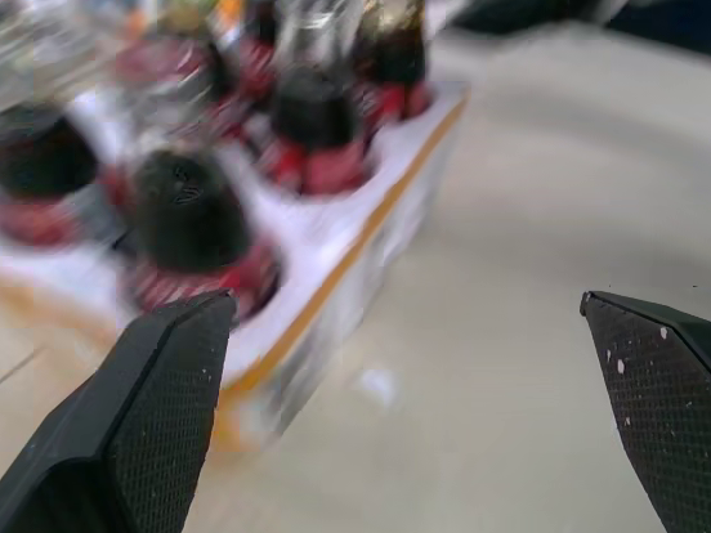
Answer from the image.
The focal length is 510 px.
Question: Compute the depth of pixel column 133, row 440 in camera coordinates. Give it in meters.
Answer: Somewhere near 0.061 meters.

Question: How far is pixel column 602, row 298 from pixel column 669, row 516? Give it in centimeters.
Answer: Somewhere around 3.9 centimeters.

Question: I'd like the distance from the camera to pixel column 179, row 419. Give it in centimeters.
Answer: About 7.4 centimeters from the camera.

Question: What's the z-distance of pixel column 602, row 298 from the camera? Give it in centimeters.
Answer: I'd estimate 9.8 centimeters.

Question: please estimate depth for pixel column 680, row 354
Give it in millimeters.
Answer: Estimated at 72 millimeters.

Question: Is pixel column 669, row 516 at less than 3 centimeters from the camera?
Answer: no

